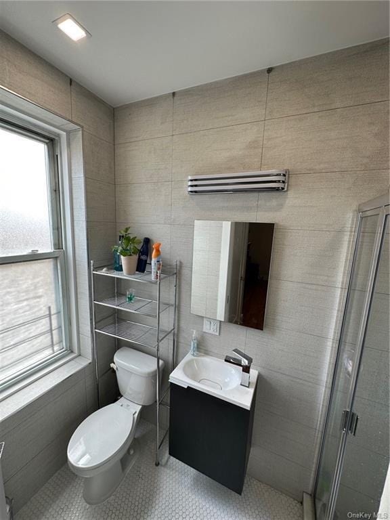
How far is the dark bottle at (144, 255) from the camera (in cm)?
156.9
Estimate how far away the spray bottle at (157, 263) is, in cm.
136.4
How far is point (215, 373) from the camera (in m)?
1.405
